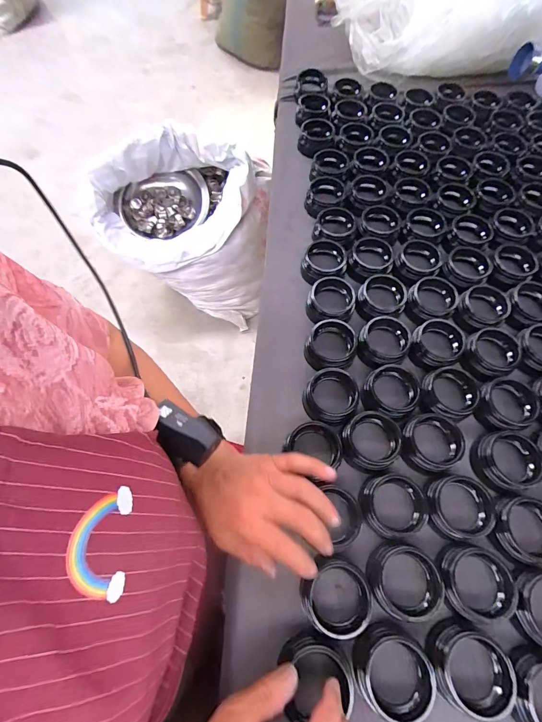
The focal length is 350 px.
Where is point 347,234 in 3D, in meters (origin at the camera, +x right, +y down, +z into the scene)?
(0.117, -0.195, 0.531)

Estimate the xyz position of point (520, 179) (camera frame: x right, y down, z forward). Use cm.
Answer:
(43.1, -31.4, 59.7)

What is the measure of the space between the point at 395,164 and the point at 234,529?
636mm

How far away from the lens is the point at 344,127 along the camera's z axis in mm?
655

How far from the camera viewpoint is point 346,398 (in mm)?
441

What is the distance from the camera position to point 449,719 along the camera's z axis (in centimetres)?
32.8

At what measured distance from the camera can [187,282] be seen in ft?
4.055

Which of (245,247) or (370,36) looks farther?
(245,247)

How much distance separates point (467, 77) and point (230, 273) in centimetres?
81.8

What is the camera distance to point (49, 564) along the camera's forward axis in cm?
19.4

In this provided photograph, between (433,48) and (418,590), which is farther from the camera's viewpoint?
(433,48)

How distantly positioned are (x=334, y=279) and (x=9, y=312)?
0.373 meters

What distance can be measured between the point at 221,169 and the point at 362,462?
119.8cm

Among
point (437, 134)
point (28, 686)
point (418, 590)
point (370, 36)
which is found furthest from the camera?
point (370, 36)

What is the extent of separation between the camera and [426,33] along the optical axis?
692mm

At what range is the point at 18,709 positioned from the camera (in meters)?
0.164

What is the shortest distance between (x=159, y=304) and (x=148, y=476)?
3.838 feet

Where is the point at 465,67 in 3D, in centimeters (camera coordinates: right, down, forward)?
(42.6, -64.4, 75.9)

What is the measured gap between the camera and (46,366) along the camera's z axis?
0.227 metres

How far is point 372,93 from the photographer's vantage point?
72.2 centimetres

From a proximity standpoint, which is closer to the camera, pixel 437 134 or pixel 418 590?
pixel 418 590

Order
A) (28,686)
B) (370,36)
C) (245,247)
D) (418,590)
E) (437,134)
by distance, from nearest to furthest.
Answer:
(28,686) < (418,590) < (437,134) < (370,36) < (245,247)

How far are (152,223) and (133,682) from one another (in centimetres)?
126.4
